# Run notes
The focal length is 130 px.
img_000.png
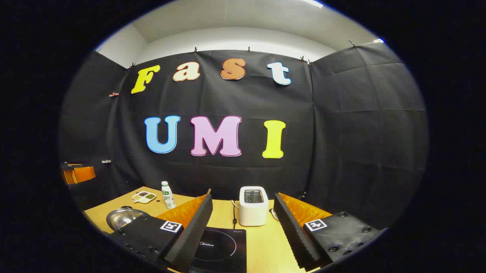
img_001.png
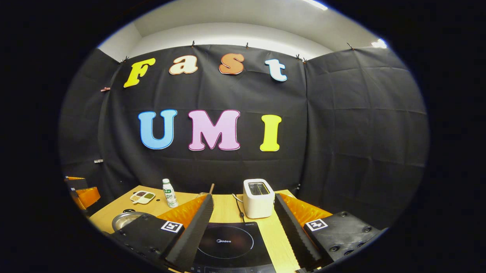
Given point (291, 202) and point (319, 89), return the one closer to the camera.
Point (291, 202)

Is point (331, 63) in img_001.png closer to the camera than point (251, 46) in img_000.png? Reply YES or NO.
YES

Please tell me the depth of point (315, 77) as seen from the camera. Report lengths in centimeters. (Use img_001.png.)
98.9 centimetres

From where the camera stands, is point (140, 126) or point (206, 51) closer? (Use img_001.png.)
Point (140, 126)

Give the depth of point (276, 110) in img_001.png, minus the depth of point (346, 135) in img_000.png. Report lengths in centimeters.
30.2 centimetres

